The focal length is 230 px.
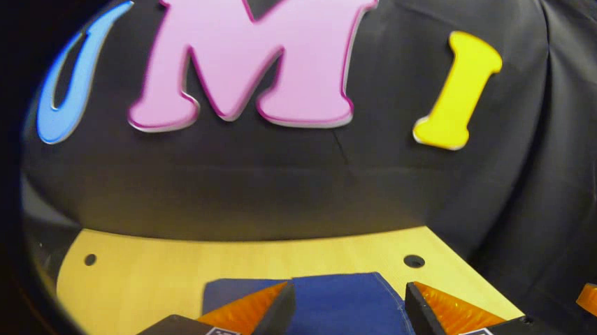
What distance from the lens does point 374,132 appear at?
338mm

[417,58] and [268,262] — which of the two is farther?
[268,262]

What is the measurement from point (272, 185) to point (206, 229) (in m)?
0.204

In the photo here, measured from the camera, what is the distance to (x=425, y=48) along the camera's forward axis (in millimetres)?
257

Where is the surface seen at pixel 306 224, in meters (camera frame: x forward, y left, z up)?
(0.457, -0.014, -0.135)

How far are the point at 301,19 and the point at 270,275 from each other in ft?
1.673

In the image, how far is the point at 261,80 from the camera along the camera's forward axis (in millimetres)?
274

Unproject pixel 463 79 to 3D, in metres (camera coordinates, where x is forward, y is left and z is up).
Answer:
(0.280, -0.269, 0.184)

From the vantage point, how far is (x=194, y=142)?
32.4 centimetres

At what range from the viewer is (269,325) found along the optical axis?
0.290 feet

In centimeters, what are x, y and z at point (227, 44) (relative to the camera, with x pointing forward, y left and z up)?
(24.0, 10.3, 17.9)

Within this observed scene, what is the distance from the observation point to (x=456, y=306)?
0.076 m

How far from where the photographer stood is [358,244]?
1.626 ft

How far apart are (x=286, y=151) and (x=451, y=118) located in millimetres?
299

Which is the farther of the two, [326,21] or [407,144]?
[407,144]

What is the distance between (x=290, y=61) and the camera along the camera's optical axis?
0.854 ft

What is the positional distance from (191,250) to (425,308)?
530mm

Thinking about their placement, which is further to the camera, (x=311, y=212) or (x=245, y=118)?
(x=311, y=212)

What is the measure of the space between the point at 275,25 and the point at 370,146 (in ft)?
0.851

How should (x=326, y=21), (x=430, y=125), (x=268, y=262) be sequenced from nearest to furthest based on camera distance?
(x=326, y=21) → (x=430, y=125) → (x=268, y=262)

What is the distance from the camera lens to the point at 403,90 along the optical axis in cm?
29.9

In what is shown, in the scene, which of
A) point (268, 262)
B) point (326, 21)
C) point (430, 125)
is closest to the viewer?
point (326, 21)

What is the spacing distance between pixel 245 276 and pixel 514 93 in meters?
0.752
